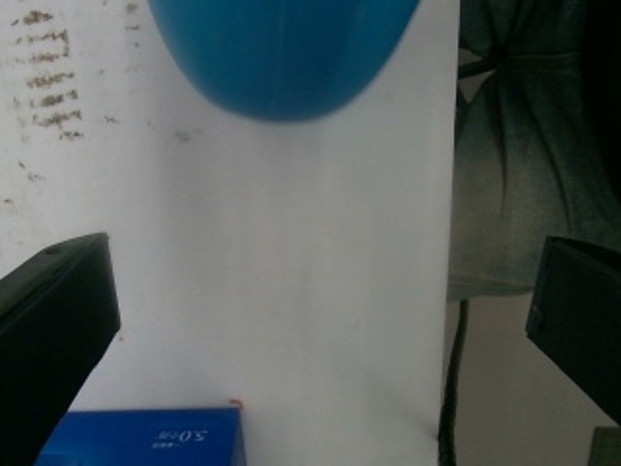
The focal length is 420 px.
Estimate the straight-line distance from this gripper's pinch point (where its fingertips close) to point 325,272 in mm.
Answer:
165

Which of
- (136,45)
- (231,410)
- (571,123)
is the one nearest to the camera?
(136,45)

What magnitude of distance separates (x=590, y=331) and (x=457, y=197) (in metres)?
0.333

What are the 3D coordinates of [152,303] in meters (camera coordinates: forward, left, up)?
(0.276, 0.106, -0.048)

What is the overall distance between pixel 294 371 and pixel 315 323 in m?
0.040

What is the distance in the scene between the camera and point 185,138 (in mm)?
250

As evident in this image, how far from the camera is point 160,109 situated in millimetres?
245

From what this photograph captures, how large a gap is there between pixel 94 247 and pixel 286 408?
25.5cm

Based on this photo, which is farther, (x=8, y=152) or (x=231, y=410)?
(x=231, y=410)

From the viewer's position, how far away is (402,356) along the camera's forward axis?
29.7cm

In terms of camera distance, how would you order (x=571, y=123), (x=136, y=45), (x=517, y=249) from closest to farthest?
(x=136, y=45), (x=571, y=123), (x=517, y=249)

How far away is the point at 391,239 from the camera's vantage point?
0.901ft

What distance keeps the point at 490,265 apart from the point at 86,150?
0.352 m

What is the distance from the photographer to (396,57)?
0.809 feet

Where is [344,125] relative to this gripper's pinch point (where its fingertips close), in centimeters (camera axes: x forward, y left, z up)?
(14.0, -1.9, 7.2)

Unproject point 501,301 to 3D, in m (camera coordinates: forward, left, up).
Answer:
(1.023, -0.447, -0.162)

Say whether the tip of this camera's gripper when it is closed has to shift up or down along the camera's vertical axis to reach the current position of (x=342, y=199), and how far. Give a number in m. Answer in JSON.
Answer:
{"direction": "up", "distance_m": 0.029}

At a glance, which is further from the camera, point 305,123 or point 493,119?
point 493,119

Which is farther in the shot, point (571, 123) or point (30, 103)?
point (571, 123)

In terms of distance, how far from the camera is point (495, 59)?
41.9cm

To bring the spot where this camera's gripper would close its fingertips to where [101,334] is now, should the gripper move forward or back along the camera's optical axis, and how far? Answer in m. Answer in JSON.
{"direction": "back", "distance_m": 0.031}

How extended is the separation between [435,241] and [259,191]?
118 mm

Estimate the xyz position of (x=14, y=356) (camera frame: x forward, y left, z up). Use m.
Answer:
(0.058, 0.043, -0.018)

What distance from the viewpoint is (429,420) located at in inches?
12.29

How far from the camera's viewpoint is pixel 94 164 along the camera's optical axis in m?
0.250

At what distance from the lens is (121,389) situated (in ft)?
0.953

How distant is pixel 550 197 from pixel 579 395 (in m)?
0.969
